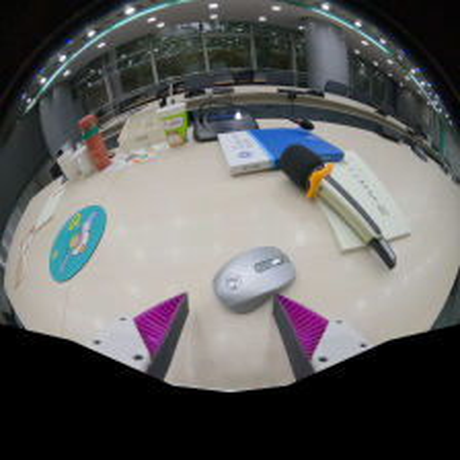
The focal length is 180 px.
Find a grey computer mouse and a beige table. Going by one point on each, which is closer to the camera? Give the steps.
Grey computer mouse: pixel (251, 276), depth ≈ 18.7 cm
Beige table: pixel (175, 226), depth ≈ 28.6 cm
Comparison: 18.7 < 28.6
Closer: grey computer mouse
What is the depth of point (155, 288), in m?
0.219
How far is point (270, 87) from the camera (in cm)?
156.4
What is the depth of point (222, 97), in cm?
125.9
